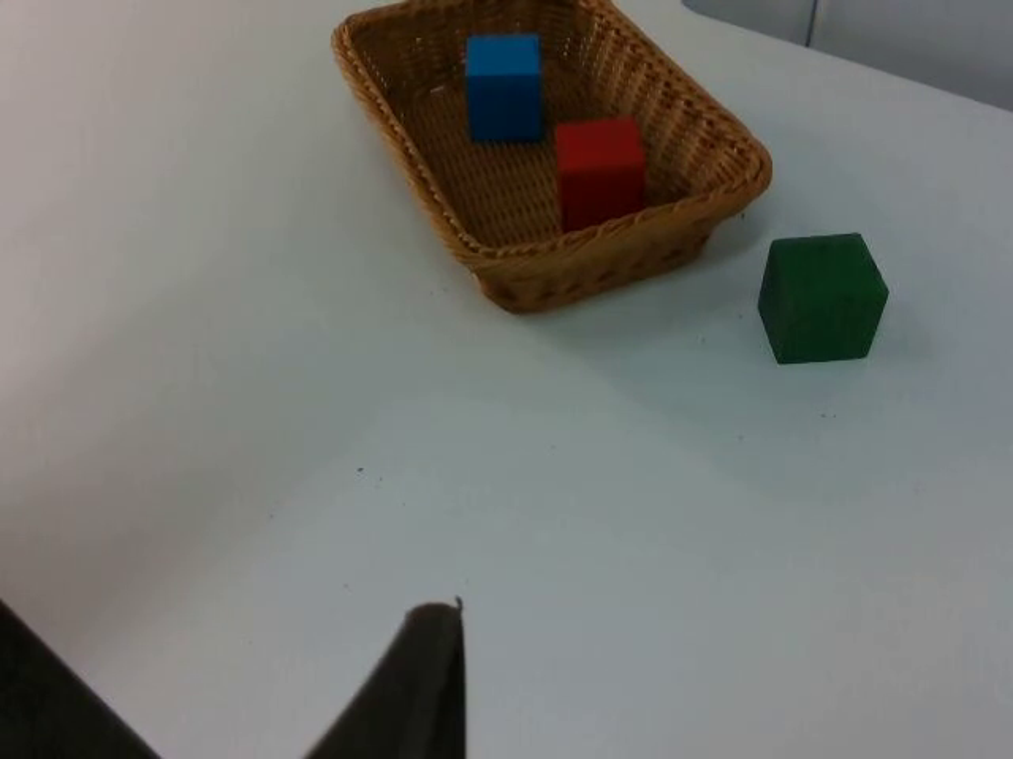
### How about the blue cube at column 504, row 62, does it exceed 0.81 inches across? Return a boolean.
True

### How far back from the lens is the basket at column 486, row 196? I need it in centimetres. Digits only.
63.1

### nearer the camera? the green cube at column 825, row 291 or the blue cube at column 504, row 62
green cube

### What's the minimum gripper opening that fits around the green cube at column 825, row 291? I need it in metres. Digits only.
0.072

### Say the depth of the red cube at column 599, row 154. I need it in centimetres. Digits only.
56.7

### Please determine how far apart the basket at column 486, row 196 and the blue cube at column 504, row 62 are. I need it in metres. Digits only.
0.090

